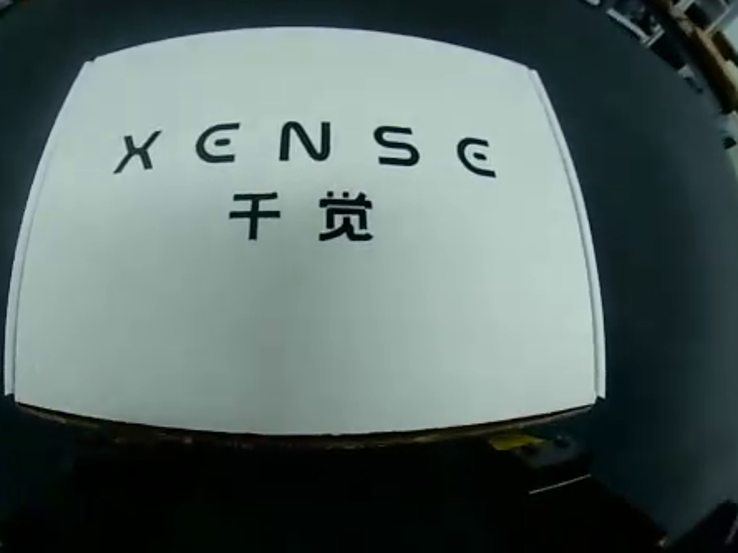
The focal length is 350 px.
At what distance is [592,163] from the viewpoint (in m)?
0.182

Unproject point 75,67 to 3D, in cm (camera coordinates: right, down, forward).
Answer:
(-18.6, -14.8, 13.7)

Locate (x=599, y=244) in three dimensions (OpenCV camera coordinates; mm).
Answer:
(131, -20, 166)

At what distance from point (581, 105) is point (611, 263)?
119mm

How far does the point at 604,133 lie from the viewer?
0.638 feet

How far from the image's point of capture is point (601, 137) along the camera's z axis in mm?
192

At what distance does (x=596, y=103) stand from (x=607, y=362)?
0.190 m

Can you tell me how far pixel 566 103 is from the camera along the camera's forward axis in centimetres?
19.2

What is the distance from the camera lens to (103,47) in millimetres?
144

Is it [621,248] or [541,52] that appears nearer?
[621,248]

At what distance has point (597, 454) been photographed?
137 mm

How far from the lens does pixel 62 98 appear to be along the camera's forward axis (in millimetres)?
131

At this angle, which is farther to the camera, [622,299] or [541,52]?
[541,52]

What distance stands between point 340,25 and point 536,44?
0.155 m

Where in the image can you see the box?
[312,324]

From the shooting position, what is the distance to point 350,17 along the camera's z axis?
17.5 cm

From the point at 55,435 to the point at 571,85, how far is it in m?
0.372
